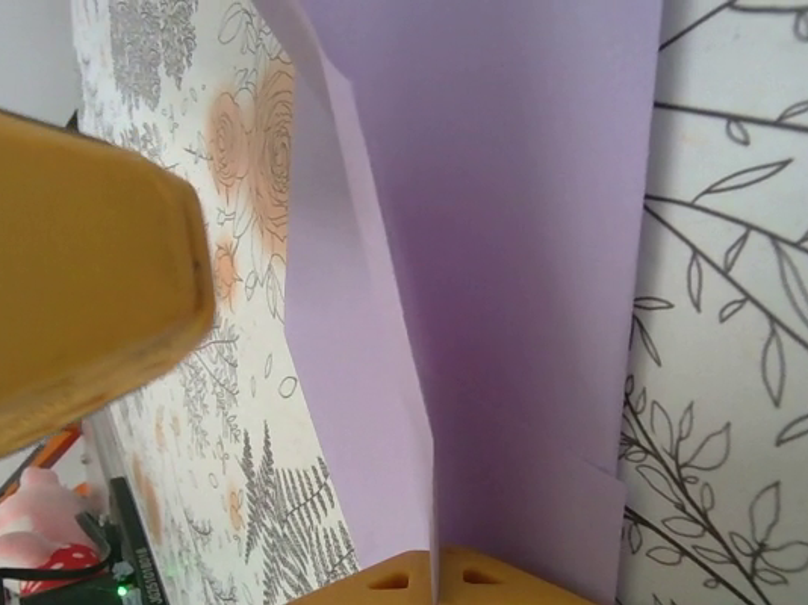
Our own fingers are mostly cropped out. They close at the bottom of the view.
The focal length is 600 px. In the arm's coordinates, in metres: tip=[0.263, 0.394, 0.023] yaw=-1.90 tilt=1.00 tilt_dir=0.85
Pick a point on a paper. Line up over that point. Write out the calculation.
Paper: pixel (497, 165)
Where the gripper would land: (476, 565)
Gap right in the picture ≈ 0.009 m
Gap up in the picture ≈ 0.062 m
Picture right, in the arm's axes = (cos(yaw), sin(yaw)) = (cos(-1.90), sin(-1.90)) = (-0.323, -0.946)
Picture up, in the arm's axes = (-sin(yaw), cos(yaw)) = (0.946, -0.323)
Move = gap right × picture right + gap up × picture up = 0.009 × (-0.323, -0.946) + 0.062 × (0.946, -0.323) = (0.056, -0.029) m
New position = tip + move = (0.263, 0.394) + (0.056, -0.029) = (0.319, 0.365) m
Length of the move = √(0.056² + (-0.029)²) = 0.063 m
Lined up already (within 0.02 m)? 0.063 ≥ 0.02, so no
